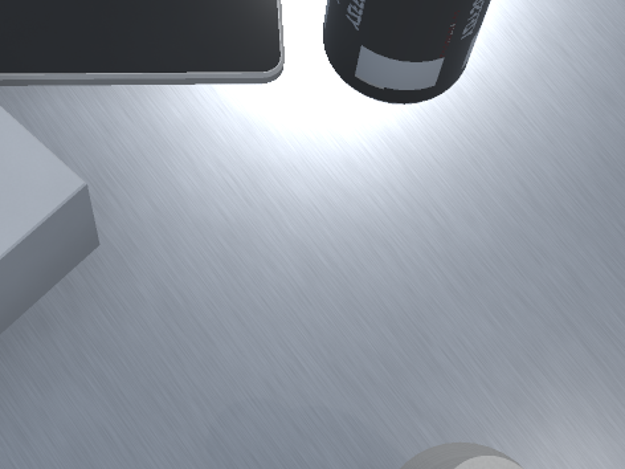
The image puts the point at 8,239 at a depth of 16.8 in.
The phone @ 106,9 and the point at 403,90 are 5.2 in apart.
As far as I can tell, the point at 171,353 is 18.7 in from the camera.
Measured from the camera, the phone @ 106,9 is 20.6 in away.
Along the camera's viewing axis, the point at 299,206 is 19.9 in out.
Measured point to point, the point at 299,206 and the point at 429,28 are 3.6 in apart.
